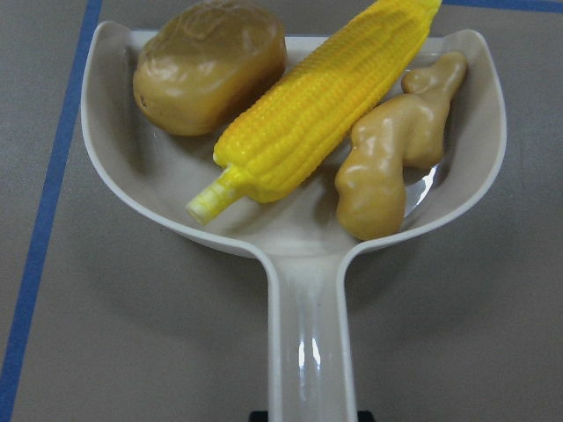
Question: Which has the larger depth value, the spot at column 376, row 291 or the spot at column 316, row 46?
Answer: spot at column 316, row 46

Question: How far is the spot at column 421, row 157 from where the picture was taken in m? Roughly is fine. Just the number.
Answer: 0.23

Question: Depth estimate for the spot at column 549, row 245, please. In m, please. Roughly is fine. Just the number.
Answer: 0.24

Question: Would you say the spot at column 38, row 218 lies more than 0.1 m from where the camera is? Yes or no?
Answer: yes

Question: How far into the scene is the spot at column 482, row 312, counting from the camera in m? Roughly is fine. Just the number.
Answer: 0.22

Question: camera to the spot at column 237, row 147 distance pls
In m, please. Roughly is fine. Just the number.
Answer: 0.20

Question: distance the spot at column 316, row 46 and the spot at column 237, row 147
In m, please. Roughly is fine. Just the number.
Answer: 0.11

